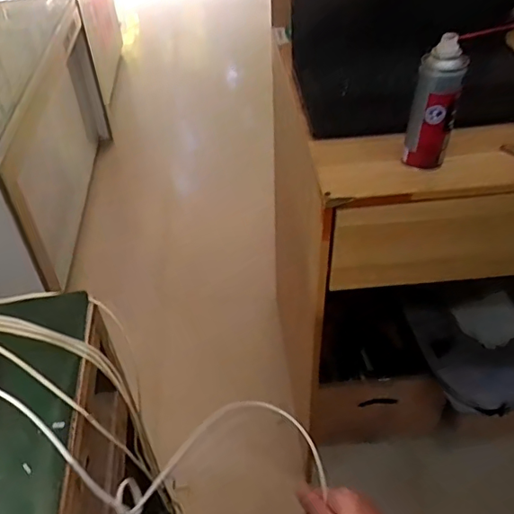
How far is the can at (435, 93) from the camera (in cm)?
63.0
